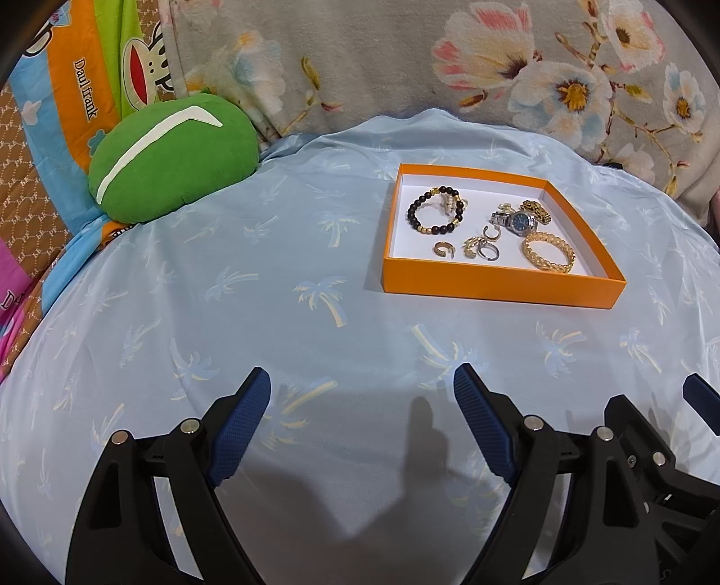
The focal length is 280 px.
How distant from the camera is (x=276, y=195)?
13.20 inches

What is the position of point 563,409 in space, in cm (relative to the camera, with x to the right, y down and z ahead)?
(11.9, 6.9, 11.9)

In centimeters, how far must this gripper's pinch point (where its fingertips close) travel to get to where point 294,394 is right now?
4.7

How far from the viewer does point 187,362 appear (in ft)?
0.54

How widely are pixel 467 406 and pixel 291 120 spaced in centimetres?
56.7

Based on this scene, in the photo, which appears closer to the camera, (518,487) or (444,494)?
(518,487)

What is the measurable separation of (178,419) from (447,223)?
286mm

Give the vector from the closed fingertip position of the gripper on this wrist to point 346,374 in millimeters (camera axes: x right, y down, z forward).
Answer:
(-7, 12, 25)

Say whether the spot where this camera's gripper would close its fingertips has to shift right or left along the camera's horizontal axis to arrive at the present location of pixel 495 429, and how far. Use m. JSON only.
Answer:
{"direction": "right", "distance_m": 0.042}

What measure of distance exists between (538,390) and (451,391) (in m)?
0.06

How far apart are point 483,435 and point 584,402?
106mm

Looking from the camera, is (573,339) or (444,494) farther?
(573,339)

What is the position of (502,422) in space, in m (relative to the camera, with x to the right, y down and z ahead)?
(0.044, 0.040, 0.070)

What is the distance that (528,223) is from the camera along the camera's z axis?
240 mm

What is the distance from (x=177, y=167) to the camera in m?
0.36

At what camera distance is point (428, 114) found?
381 millimetres

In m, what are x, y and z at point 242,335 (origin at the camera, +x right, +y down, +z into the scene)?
(-0.082, 0.030, 0.180)

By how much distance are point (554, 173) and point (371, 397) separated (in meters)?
0.41

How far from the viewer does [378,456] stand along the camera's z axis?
0.388 feet

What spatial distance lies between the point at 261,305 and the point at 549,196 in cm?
36.0

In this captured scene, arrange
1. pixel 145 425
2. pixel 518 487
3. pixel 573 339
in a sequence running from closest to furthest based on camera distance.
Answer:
pixel 518 487 → pixel 145 425 → pixel 573 339

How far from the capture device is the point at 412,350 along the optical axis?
0.538 ft

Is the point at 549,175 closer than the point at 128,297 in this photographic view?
No

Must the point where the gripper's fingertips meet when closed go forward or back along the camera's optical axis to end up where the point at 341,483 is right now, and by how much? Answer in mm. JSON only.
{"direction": "back", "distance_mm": 22}

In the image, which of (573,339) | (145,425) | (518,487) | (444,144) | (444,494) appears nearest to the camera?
(518,487)

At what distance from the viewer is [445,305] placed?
189 millimetres

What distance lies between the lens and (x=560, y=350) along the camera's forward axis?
0.487 ft
